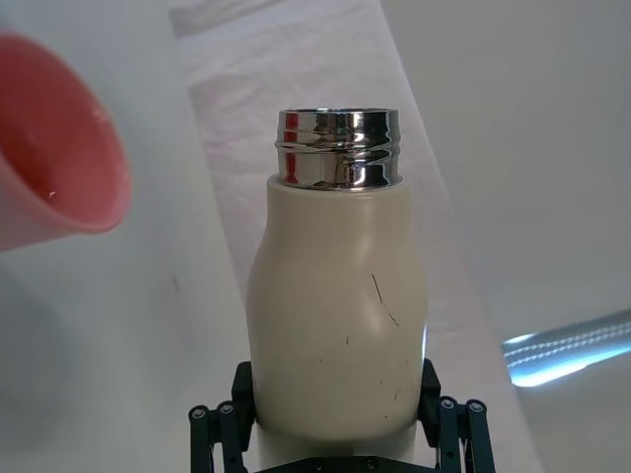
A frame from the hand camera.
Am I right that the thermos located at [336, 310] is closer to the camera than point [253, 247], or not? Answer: Yes.
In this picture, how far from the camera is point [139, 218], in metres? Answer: 0.332 metres.
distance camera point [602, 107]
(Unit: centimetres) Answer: 73.4 centimetres.
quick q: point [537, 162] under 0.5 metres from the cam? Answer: No.
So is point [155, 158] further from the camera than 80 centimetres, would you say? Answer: No.
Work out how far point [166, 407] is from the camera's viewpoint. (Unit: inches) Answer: 11.1 inches.
